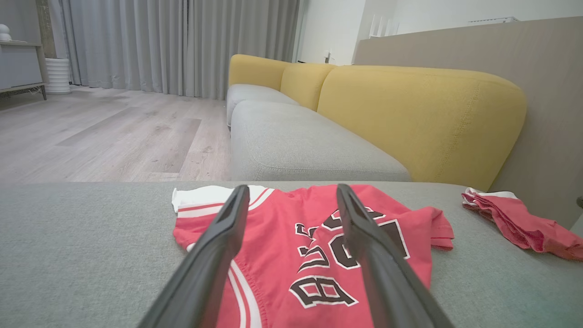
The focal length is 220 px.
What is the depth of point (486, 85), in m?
0.639
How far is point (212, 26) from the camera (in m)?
2.945
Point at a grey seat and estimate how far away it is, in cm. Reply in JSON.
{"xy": [292, 146], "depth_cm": 69.0}
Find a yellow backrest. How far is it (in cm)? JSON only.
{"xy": [440, 116], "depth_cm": 71.2}
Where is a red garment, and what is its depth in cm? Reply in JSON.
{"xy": [535, 233], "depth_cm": 31.9}
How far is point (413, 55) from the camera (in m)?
1.220
